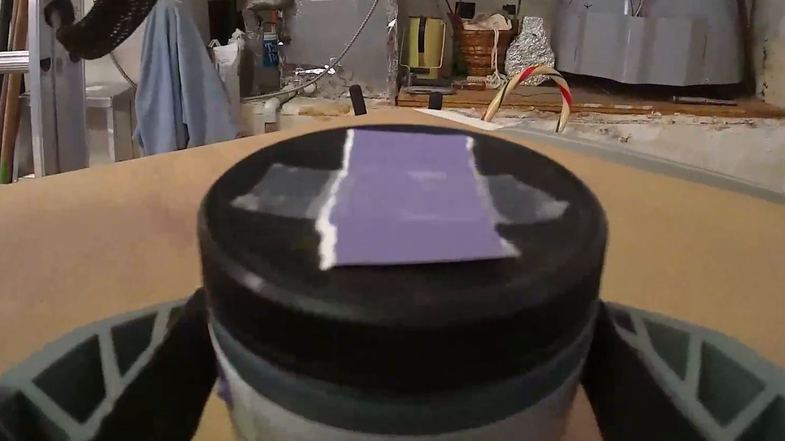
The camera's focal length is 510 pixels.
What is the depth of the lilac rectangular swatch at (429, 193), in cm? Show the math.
Actual span ≈ 2.9 cm
Edges: (326, 199), (488, 191)
Apparent span = √((488 - 326)² + (199 - 191)²) = 162 px
Distance from the camera = focal length × actual span / apparent span = 510 × 2.9 / 162 = 9.1 cm
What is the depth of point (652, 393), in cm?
7.9
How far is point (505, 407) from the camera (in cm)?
7.5
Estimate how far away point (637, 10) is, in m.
1.359
